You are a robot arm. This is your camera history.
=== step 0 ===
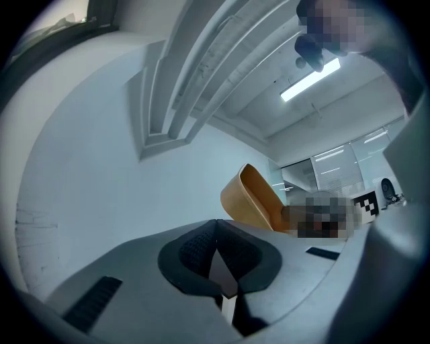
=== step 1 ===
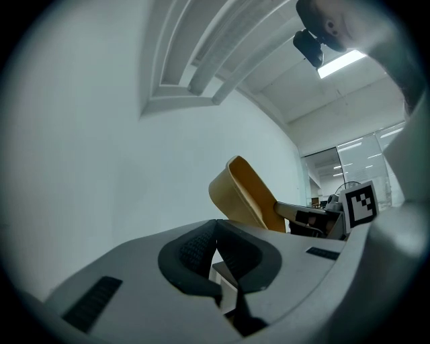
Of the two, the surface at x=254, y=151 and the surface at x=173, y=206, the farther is the surface at x=254, y=151.
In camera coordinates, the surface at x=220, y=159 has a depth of 0.8 metres.
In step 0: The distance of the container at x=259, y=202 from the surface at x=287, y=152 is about 3.5 metres.
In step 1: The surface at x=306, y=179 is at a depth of 2.1 metres.
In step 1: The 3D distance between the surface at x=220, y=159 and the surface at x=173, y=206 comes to 0.5 metres.
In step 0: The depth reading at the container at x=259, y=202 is 0.2 metres.
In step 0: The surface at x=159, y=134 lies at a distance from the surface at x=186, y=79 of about 1.5 metres.
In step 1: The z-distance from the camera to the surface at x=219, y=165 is 0.7 metres.
